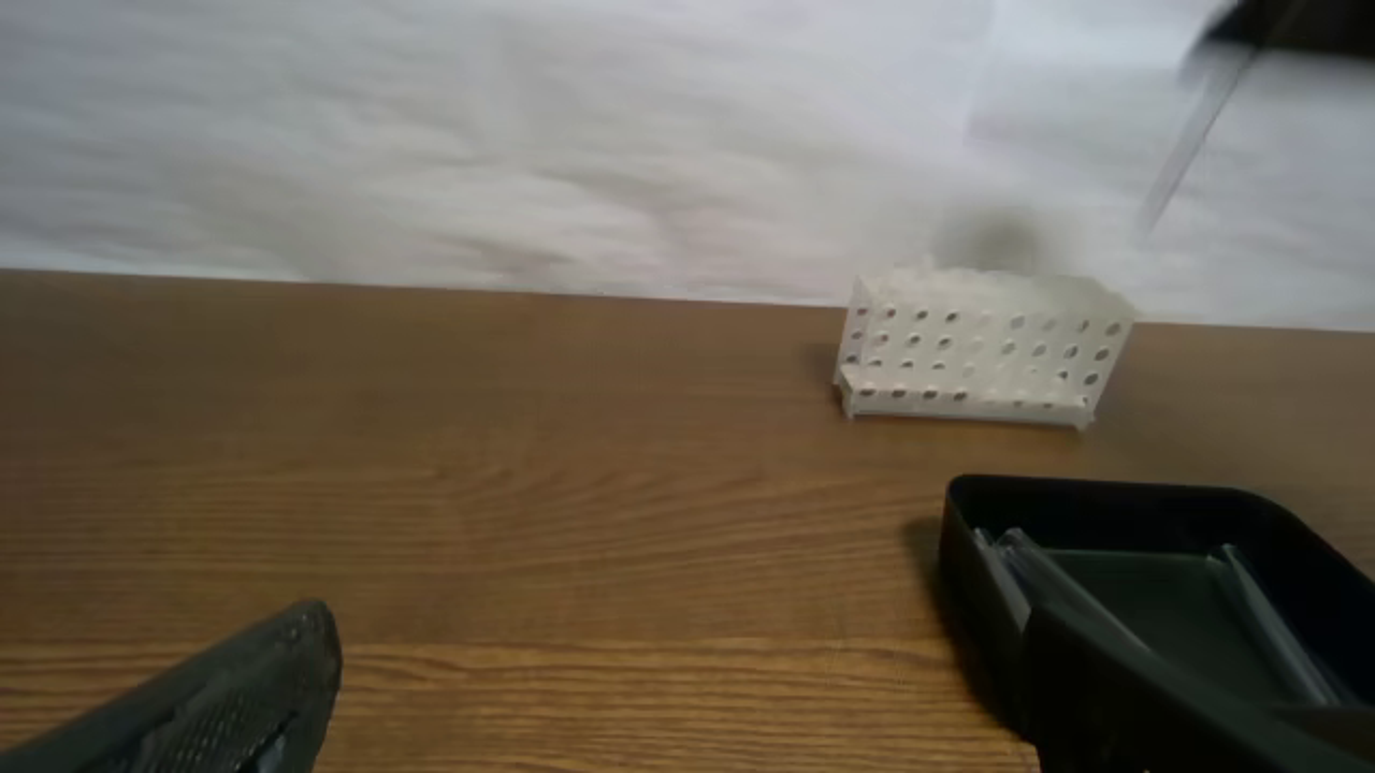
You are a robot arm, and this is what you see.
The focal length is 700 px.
- Looking at the perforated white rack, how wide is it in inches? Spell it out.
- Four inches
- Give the true size of the perforated white rack along its longest axis. Use inches. Spell it out.
- Seven inches
